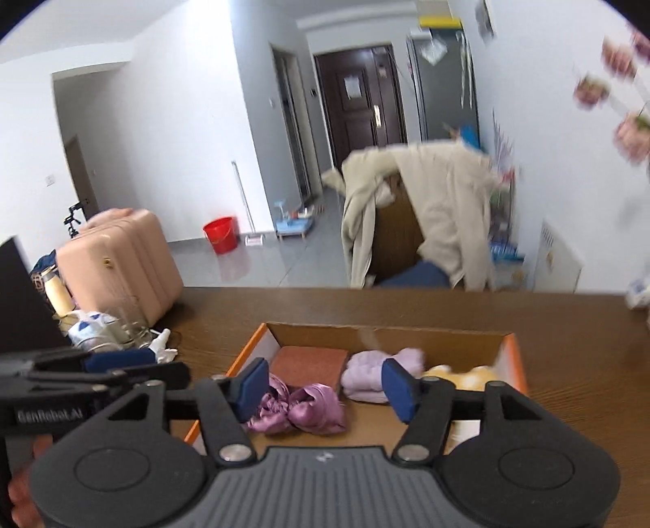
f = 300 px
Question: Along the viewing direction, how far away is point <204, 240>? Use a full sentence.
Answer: Point <204, 240> has a depth from the camera of 3.14 m.

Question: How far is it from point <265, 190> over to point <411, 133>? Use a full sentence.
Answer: Going straight from point <265, 190> to point <411, 133> covers 2.39 m.

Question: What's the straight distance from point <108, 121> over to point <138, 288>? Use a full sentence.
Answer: A straight line from point <108, 121> to point <138, 288> would be 3.56 m long.

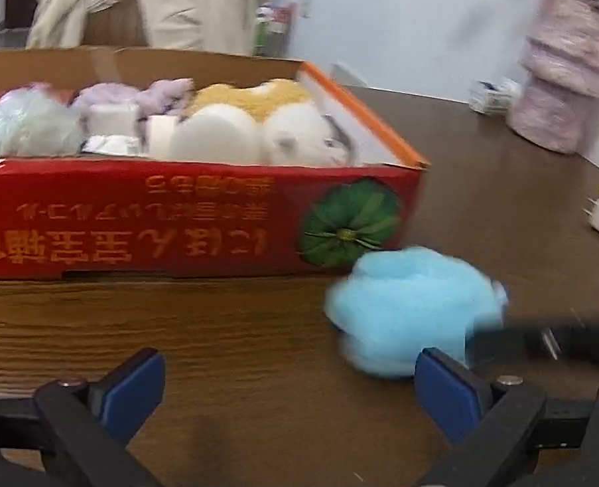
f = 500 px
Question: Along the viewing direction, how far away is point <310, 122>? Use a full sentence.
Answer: Point <310, 122> has a depth from the camera of 0.33 m.

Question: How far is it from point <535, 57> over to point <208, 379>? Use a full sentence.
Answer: Going straight from point <535, 57> to point <208, 379> covers 0.59 m.

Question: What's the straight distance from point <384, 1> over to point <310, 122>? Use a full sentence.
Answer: A straight line from point <384, 1> to point <310, 122> would be 1.03 m long.

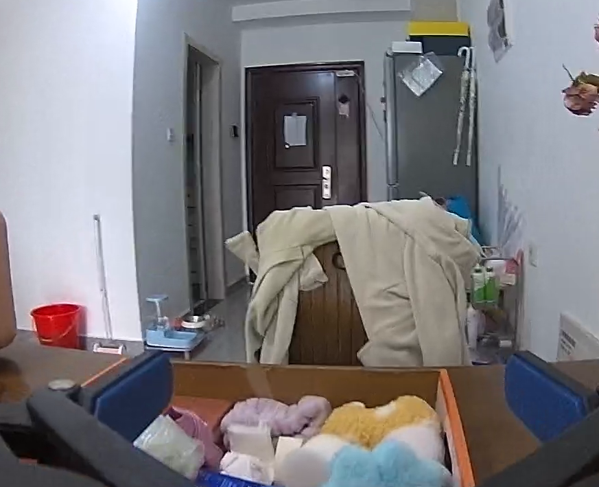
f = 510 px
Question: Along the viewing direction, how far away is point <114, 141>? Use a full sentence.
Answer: Point <114, 141> has a depth from the camera of 2.71 m.

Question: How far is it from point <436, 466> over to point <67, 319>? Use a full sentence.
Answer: Going straight from point <436, 466> to point <67, 319> covers 2.85 m.

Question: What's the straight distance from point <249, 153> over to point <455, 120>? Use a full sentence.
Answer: A straight line from point <249, 153> to point <455, 120> would be 2.36 m long.

